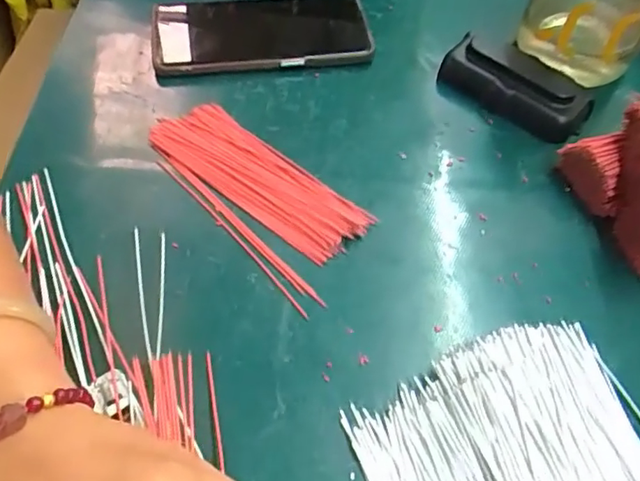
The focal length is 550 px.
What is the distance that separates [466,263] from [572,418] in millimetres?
104

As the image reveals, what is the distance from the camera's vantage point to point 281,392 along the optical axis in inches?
11.14

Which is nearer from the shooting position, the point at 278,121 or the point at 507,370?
the point at 507,370

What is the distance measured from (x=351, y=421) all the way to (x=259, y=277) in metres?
0.095

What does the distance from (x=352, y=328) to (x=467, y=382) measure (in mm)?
67

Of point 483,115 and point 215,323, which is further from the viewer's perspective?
point 483,115

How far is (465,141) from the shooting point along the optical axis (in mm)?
380

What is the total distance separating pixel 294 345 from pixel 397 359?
5.5 cm

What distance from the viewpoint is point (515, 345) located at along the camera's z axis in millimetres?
289

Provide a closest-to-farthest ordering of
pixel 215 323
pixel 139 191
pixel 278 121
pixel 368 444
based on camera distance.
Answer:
1. pixel 368 444
2. pixel 215 323
3. pixel 139 191
4. pixel 278 121

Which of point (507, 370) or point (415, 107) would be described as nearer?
point (507, 370)

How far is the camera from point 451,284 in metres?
0.324

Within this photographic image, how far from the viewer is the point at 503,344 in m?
0.288

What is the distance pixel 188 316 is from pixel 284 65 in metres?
0.204

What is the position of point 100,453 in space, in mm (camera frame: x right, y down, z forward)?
(-79, 76, 199)

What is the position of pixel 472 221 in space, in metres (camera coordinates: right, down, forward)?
(0.096, -0.012, 0.349)

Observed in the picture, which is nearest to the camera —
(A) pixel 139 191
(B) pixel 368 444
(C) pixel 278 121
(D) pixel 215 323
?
(B) pixel 368 444

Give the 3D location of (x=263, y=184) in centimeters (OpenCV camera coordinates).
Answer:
(-3.5, -3.5, 34.6)

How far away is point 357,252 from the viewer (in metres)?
0.332

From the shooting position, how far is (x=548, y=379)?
280 millimetres

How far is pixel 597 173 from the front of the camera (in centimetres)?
34.2

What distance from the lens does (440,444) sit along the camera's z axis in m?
0.261

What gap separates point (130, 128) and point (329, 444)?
0.244m
